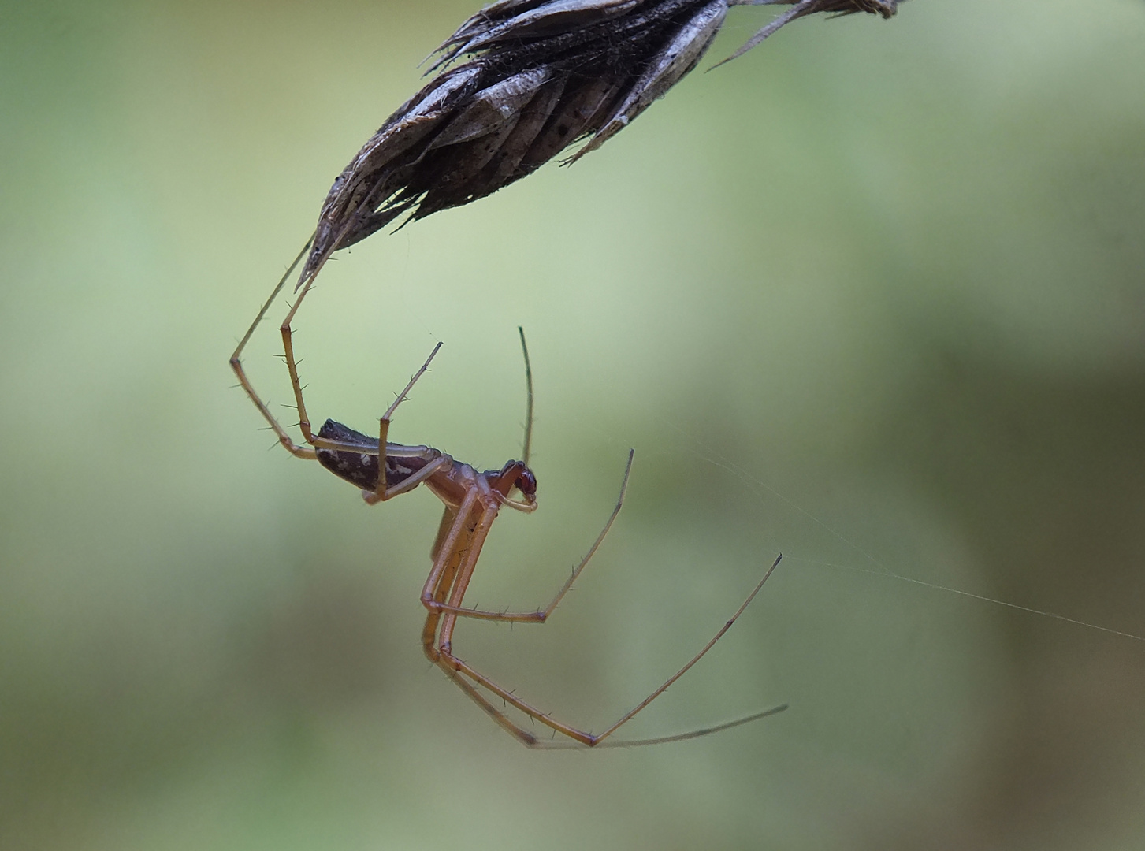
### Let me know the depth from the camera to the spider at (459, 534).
About 2.4 cm

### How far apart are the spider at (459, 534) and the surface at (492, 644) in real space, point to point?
About 0.5 cm

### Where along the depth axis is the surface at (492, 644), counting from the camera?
About 2.7 cm

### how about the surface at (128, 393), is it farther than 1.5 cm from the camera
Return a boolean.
True

